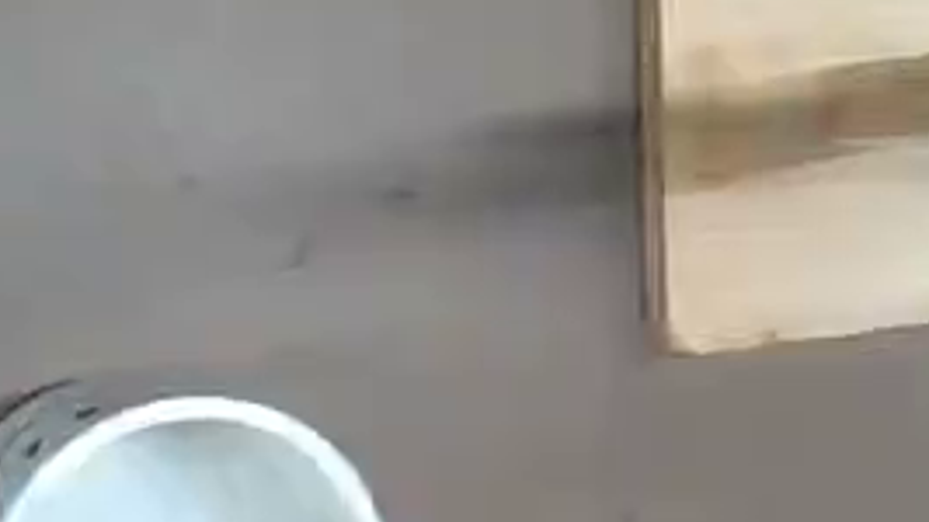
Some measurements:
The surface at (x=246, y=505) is 0.033 metres above the table.
